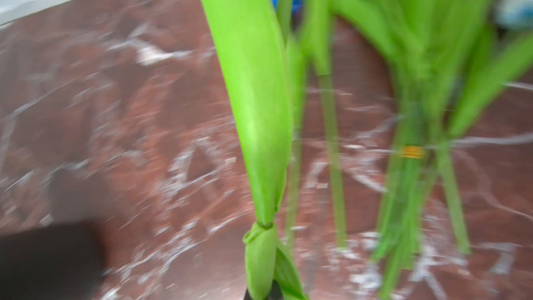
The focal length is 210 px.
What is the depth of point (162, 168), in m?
0.249
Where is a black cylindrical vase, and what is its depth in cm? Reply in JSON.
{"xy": [36, 270], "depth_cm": 19.2}
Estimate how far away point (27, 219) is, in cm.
28.1
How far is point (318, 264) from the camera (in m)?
0.212
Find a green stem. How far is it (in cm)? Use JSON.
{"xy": [327, 95], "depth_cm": 21.9}
